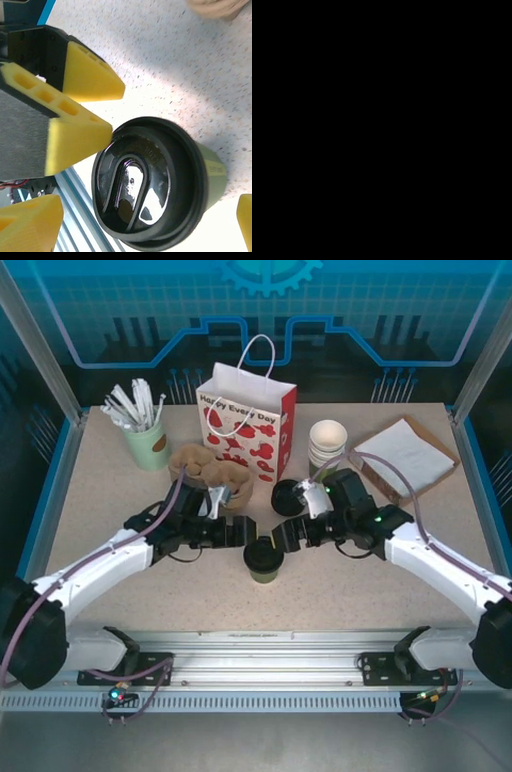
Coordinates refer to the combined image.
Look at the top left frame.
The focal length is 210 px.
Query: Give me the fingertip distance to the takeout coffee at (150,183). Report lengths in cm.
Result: 2.6 centimeters
